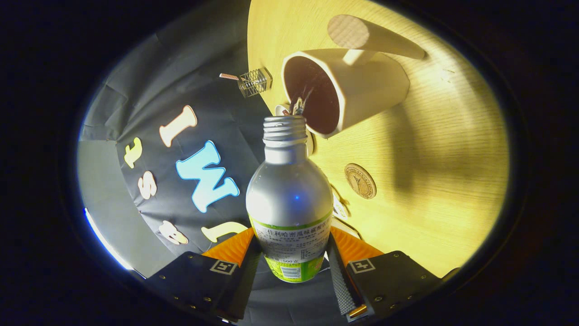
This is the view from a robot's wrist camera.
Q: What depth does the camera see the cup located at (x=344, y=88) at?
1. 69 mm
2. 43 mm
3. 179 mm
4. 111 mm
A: 1
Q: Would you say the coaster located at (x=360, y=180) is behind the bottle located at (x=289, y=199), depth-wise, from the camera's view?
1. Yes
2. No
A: 1
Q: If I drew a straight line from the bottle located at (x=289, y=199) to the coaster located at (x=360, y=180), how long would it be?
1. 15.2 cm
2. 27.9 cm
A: 2
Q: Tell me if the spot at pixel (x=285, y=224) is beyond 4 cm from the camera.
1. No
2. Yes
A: 2
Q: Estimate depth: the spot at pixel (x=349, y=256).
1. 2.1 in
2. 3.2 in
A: 2
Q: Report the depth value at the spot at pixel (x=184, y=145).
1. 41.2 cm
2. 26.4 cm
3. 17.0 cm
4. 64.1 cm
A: 4
